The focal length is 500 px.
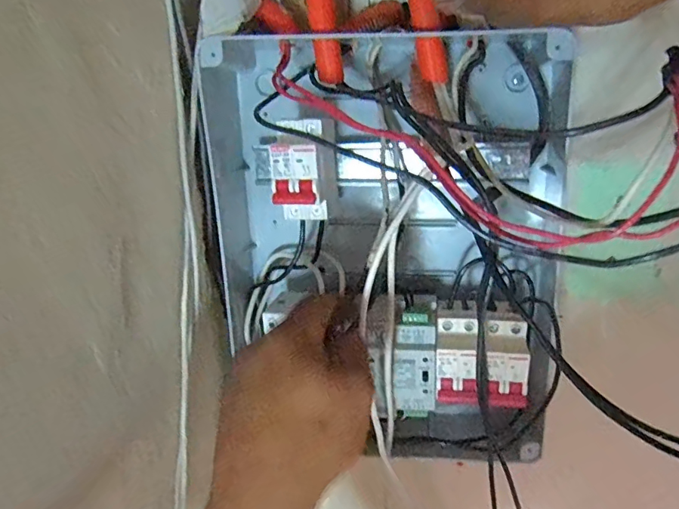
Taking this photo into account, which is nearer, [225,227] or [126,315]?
[126,315]

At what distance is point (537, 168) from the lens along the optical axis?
1.345 feet

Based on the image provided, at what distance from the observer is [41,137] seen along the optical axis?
10.48 inches

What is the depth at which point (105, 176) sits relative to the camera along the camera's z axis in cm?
30.4

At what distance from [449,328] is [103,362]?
0.809 feet

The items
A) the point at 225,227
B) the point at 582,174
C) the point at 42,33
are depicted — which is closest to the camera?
the point at 42,33

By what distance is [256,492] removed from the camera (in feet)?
0.798

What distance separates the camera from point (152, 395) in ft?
1.174

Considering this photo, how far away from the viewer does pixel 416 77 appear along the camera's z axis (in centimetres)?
38.7

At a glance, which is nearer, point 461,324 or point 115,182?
point 115,182

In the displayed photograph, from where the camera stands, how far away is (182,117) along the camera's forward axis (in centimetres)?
37.3

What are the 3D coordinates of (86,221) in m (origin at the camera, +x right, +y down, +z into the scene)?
(-0.139, -0.018, 0.292)

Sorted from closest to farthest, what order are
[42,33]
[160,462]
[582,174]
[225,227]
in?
1. [42,33]
2. [160,462]
3. [582,174]
4. [225,227]

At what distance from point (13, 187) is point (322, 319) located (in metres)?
0.165

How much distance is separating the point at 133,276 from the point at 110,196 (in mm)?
55

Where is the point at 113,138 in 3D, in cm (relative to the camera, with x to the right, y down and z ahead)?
(-13.0, -6.8, 30.7)

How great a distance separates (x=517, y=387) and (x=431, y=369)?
0.226ft

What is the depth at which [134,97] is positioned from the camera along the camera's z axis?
322mm

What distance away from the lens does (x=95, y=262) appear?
0.301m

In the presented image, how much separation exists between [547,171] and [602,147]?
0.157 feet

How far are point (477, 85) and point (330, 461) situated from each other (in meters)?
0.308

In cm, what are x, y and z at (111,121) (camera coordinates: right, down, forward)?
(-13.1, -7.7, 30.4)

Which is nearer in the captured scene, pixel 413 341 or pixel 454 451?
pixel 413 341
